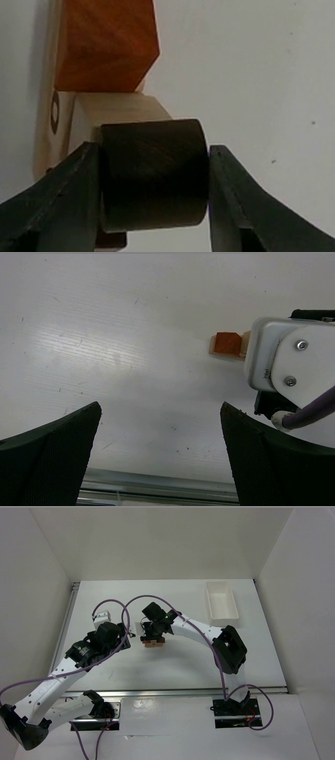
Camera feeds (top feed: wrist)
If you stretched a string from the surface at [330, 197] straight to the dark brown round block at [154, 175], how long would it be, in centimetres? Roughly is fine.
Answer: Around 20 cm
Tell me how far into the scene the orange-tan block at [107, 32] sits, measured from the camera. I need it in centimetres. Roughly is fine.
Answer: Around 16 cm
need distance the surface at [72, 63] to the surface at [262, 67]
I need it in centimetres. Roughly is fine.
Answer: Around 12 cm
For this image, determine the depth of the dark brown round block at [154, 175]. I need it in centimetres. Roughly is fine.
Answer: Around 14 cm
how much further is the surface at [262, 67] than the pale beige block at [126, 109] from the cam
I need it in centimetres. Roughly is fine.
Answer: Around 9 cm
